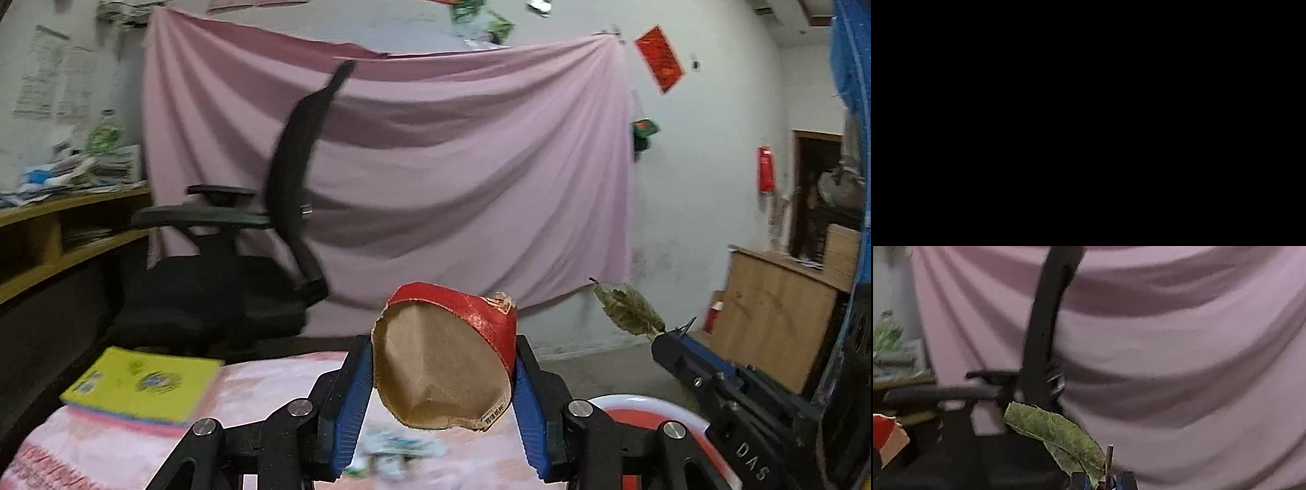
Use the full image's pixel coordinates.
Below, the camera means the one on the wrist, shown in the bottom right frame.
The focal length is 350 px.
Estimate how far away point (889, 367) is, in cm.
106.8
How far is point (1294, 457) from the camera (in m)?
0.967
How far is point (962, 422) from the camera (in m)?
0.598
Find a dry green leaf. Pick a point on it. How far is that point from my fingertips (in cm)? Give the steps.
Where the fingertips would meet: at (1100, 486), depth ≈ 12.9 cm
Dry green leaf: at (1055, 434), depth ≈ 13.4 cm
Ahead = object depth - fingertip depth = 13.4 - 12.9 = 0.5 cm
Right of the fingertips ≈ -1.7 cm
Down from the fingertips ≈ -1.9 cm
Distance = √(ahead² + right² + down²) = √(0.5² + (-1.7)² + (-1.9)²) = 2.6 cm
